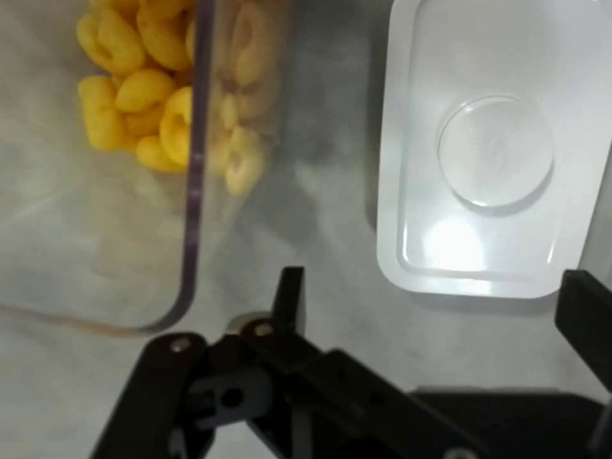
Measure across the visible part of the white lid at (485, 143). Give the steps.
Real size ≈ 12.0 cm
Edges: (382, 138), (608, 150)
Apparent size = √((608 − 382)² + (150 − 138)²) = 226 px
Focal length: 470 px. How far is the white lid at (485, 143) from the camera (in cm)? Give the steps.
Distance from the camera = focal length × real size ÷ apparent size = 470 × 12.0 ÷ 226 = 25.0 cm
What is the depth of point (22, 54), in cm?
25.0
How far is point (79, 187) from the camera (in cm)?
28.2
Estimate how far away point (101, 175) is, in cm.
27.8
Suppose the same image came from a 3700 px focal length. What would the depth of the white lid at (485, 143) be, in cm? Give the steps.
Distance from the camera = focal length × real size ÷ apparent size = 3700 × 12.0 ÷ 226 = 196.5 cm
